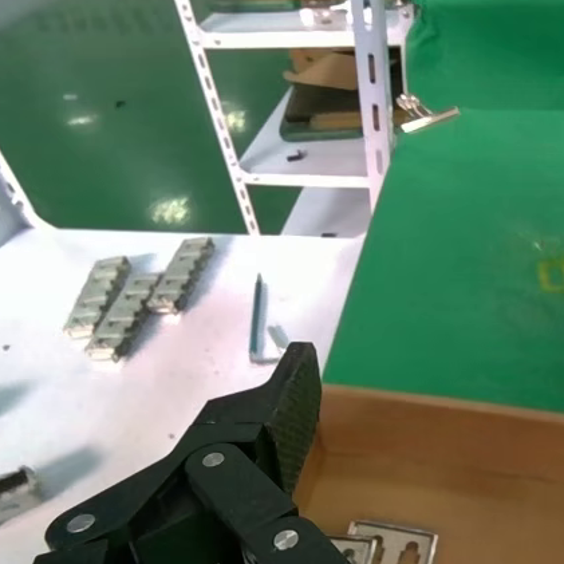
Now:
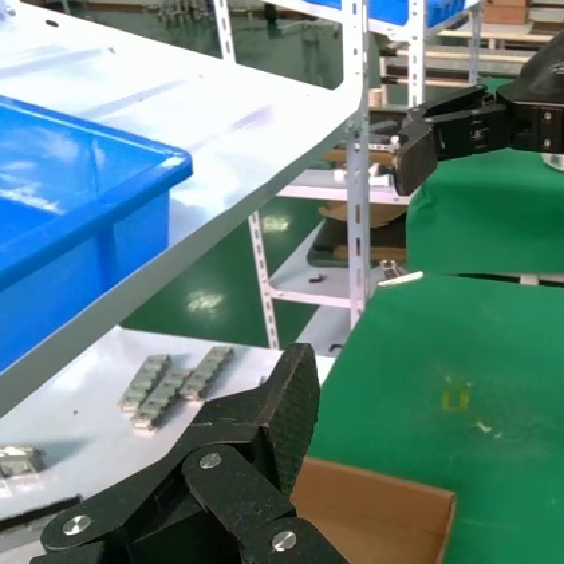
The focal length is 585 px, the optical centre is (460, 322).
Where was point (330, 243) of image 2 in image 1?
[304, 111]
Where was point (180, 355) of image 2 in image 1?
[140, 256]
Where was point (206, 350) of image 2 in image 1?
[176, 246]
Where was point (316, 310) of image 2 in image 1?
[300, 193]
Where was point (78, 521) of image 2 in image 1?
on the gripper
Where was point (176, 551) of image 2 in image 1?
on the gripper
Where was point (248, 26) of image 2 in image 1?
out of view
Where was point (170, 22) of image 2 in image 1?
out of view
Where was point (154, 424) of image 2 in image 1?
[120, 352]
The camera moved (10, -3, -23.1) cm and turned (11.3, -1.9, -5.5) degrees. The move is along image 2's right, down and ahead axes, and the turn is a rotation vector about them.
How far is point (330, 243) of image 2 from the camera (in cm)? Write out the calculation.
Same point in image 1: (304, 111)
Lens distortion: small
With the camera's turn undone = (304, 111) rotated by (-11.3, 1.9, 5.5) degrees = (346, 223)
Shift in y = 223 − 243 = -20 px
Pixels from centre = 223 − 322 = -99 px
Depth = (focal length × move down − pixels from centre × move ahead) / shift = (585 × (-3) − (-99) × (-23.1)) / (-20) = (-1755 − 2286.9) / (-20) = -4041.9 / (-20) = 202.1 cm
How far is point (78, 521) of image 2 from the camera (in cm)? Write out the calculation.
Same point in image 1: it moves with the camera, so can't triangulate
Depth by eye ≈ 9.4 cm
